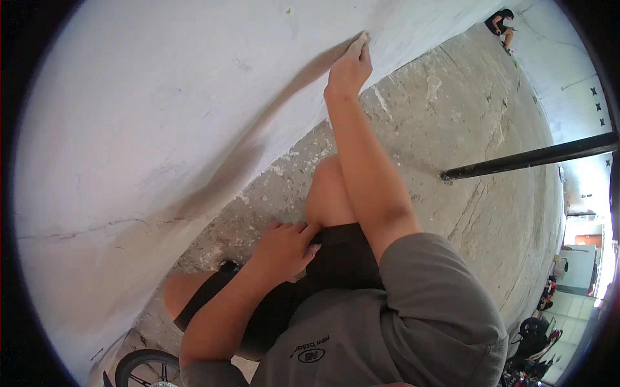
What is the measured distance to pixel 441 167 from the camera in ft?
2.90

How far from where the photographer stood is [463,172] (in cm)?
71.6

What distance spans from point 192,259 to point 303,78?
2.366ft

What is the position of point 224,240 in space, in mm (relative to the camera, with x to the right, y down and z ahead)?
(-354, 165, 665)

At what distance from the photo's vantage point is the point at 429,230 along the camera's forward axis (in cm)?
85.9

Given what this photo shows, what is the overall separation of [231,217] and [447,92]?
1381mm

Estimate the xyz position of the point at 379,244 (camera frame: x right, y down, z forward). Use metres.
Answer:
(0.091, 0.075, 0.293)

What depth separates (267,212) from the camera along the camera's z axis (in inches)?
27.75

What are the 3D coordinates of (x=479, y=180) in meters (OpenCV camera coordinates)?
(1.020, -0.100, 0.977)

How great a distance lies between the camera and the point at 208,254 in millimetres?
642

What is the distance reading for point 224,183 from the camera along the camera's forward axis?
1.489 ft

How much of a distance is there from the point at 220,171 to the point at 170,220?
0.15m

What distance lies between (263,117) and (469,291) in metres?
0.39

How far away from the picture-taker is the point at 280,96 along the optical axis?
300 millimetres

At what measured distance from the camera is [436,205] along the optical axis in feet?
2.87

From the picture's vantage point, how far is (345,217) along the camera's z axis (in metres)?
0.35

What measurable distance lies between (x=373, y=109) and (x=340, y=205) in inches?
25.61
